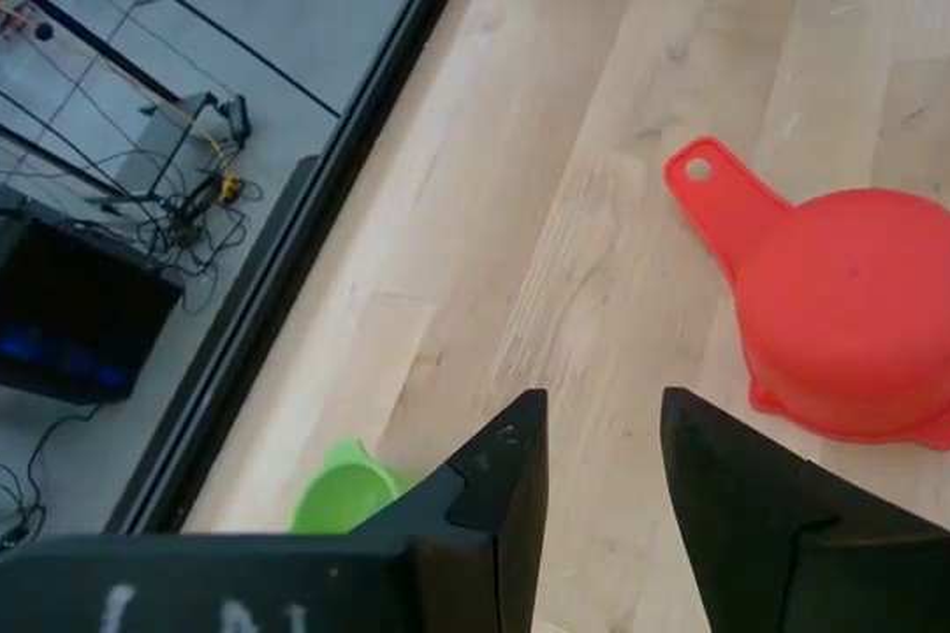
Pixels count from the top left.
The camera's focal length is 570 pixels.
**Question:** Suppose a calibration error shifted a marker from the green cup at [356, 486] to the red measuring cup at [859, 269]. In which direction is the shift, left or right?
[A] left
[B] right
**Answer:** B

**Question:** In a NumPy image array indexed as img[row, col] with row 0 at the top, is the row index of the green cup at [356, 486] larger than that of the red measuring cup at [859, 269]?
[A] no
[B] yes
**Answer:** B

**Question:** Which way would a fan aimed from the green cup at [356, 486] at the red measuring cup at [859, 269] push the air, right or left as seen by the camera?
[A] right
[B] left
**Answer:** A

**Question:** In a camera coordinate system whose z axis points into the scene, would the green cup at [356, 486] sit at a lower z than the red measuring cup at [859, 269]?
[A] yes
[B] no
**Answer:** B

